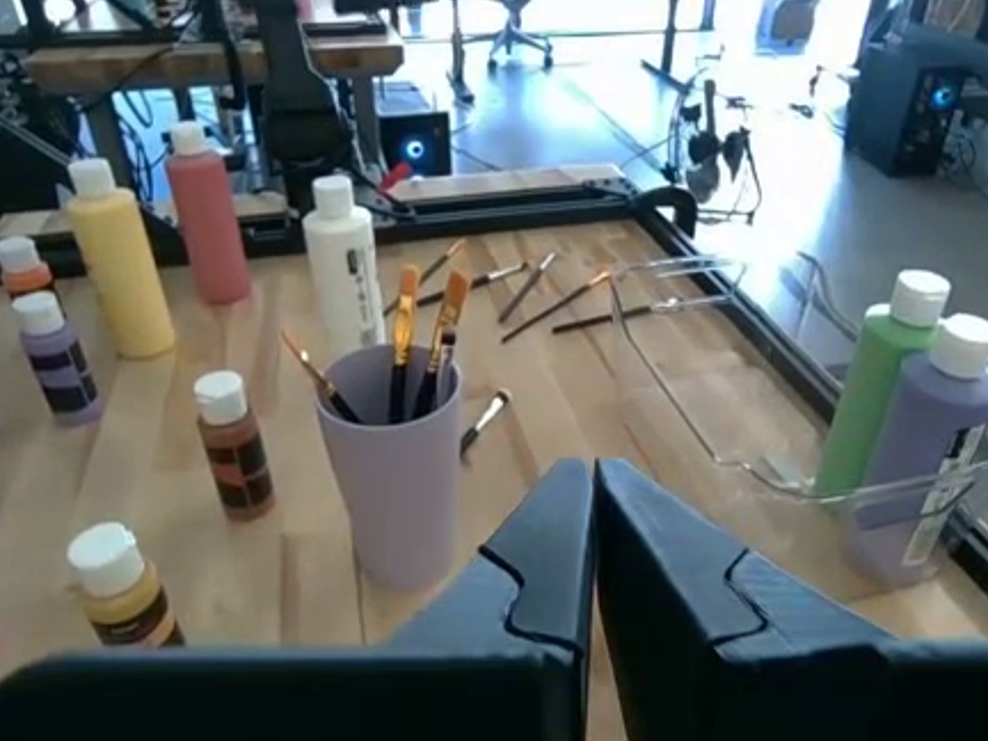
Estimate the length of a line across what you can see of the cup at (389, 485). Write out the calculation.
Actual size: about 14.1 cm
Edges: (389, 346), (389, 586)
Apparent size = 586 - 346 = 240 px
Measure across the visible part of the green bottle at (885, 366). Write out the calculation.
Actual size: about 14.0 cm
Edges: (843, 493), (918, 269)
Apparent size = sqrt((918 - 843)^2 + (493 - 269)^2) = 236 px
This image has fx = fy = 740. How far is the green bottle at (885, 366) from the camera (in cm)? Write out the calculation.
Depth = focal length * actual size / apparent size = 740 * 14.0 / 236 = 43.9 cm
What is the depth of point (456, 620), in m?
0.062
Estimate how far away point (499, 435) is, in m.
0.553
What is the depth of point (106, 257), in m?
0.570
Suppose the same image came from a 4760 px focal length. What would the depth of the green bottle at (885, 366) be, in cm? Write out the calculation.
Depth = focal length * actual size / apparent size = 4760 * 14.0 / 236 = 282.4 cm
